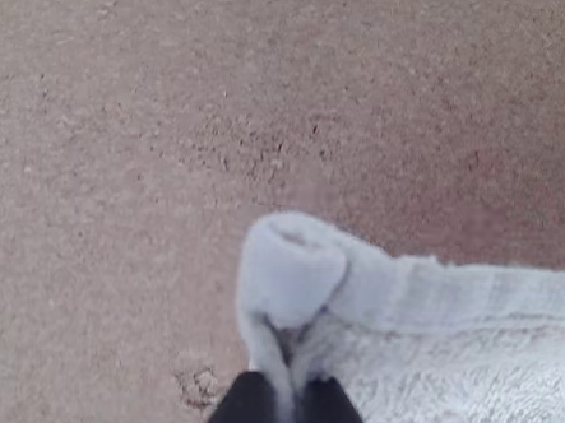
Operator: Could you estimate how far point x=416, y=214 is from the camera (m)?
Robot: About 0.196 m.
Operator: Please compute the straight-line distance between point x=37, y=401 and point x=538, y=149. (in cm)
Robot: Around 16.8 cm.
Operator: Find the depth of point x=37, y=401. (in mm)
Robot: It's about 194 mm away.
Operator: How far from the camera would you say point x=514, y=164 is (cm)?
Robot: 19.7 cm, roughly.
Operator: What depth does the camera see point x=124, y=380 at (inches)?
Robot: It's 7.7 in away.
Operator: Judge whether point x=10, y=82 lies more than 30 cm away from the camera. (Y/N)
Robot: N.
